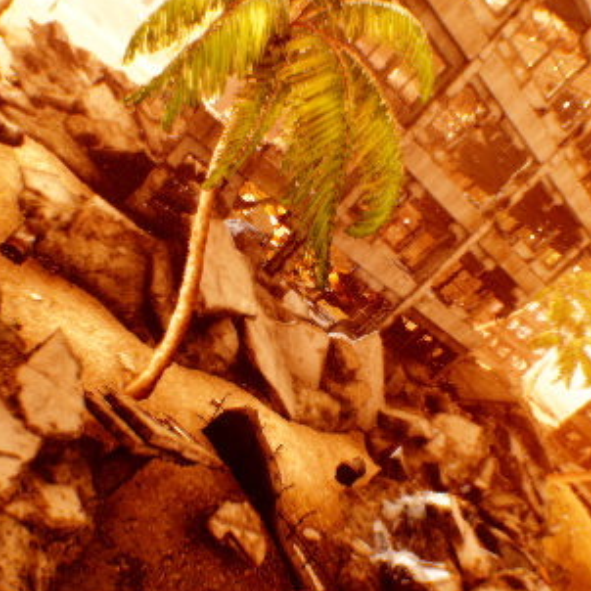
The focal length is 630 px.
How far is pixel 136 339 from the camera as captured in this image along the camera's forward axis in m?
13.3

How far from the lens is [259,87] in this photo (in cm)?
938

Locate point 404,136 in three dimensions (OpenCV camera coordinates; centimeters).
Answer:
(292, -431, 1734)

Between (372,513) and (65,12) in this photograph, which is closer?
(372,513)

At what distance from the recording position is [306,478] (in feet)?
44.4

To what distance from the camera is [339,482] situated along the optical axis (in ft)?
49.2

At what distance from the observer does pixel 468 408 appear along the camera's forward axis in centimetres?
2856

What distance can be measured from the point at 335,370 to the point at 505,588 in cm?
719

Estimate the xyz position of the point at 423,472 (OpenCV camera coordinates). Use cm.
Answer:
(368, 516, 1811)

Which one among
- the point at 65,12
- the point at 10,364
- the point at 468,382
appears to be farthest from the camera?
the point at 65,12

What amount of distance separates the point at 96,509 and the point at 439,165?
45.6ft

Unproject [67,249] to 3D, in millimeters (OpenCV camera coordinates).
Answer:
(-4984, -980, 13503)

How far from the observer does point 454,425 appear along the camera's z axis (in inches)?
825

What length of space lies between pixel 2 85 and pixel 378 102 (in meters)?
11.8

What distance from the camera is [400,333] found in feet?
80.6

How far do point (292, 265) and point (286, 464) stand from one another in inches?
271

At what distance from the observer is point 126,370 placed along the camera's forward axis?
12.0 meters

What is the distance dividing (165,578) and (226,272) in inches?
302

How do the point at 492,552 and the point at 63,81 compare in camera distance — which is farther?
the point at 63,81

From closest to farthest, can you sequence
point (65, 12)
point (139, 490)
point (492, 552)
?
point (139, 490)
point (492, 552)
point (65, 12)

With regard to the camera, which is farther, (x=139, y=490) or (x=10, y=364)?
(x=139, y=490)

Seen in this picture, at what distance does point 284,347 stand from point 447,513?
600cm

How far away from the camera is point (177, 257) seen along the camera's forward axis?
14736mm
